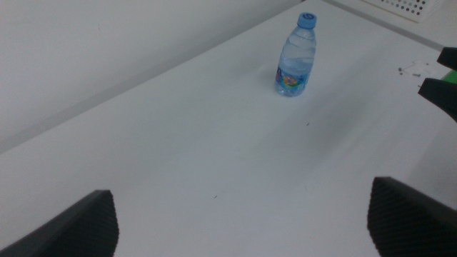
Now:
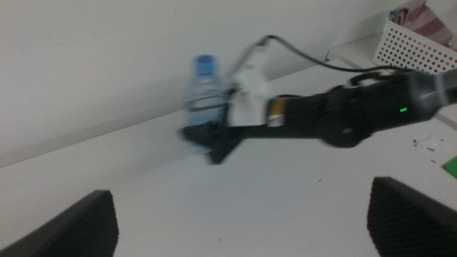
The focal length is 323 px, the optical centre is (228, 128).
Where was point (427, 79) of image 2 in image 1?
moved
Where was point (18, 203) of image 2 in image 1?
[7, 195]
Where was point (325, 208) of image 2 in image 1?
[317, 150]
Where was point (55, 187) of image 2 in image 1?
[41, 173]
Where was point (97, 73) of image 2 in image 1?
[60, 49]
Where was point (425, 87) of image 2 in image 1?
moved
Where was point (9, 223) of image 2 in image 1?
[1, 216]
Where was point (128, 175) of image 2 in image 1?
[114, 150]
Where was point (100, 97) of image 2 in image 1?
[69, 75]
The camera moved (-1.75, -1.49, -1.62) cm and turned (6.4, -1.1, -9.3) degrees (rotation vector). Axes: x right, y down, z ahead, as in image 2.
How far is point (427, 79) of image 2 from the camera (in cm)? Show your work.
In image 1: it moved, so can't triangulate
Estimated depth ≈ 31.7 cm
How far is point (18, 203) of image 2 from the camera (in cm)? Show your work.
In image 1: (7, 195)
Lens distortion: small
Corrected for the turn = (7, 195) rotated by (-6.4, 1.1, 9.3) degrees = (0, 195)
Shift in x = 0 − 18 = -18 px
Pixels from centre = 0 − 228 = -228 px
Depth = (focal length × move right − pixels from centre × move ahead) / shift = (323 × (-1.75) − (-228) × (-1.62)) / (-18) = (-565.25 − 369.36) / (-18) = -934.61 / (-18) = 51.9 cm
